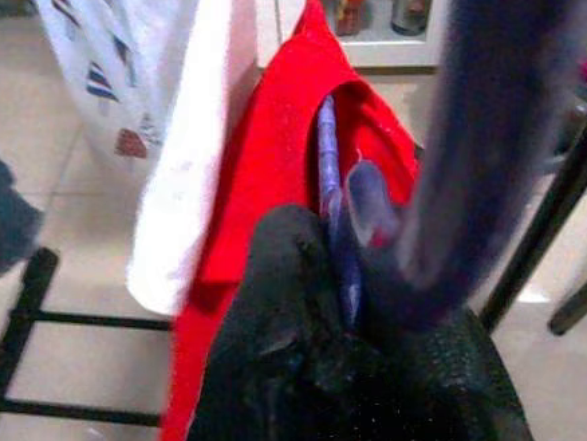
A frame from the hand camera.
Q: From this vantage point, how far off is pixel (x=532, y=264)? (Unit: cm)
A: 51.2 centimeters.
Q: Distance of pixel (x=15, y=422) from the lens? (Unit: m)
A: 0.778 meters.
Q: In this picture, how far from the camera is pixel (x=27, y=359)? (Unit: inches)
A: 32.3 inches.
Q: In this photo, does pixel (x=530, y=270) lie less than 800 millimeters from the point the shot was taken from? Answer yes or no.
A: Yes.
